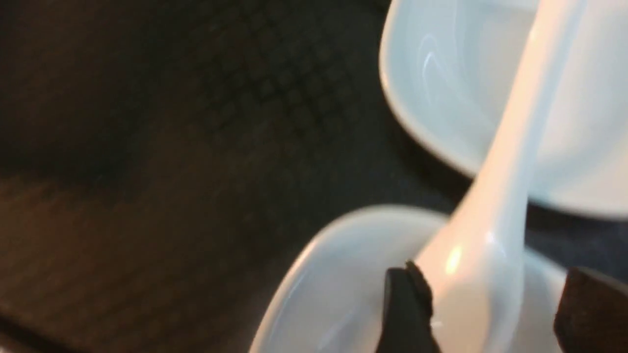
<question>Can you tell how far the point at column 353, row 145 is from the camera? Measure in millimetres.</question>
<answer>around 196 mm</answer>
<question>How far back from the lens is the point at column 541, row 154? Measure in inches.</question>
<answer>around 6.8 in</answer>
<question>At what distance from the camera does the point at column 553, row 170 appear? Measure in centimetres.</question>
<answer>around 16.4 cm</answer>
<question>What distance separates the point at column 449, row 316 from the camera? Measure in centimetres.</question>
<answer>around 15.0 cm</answer>
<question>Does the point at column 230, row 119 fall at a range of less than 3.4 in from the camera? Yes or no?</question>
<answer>no</answer>
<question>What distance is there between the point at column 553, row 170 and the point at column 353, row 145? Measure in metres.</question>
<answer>around 0.079 m</answer>
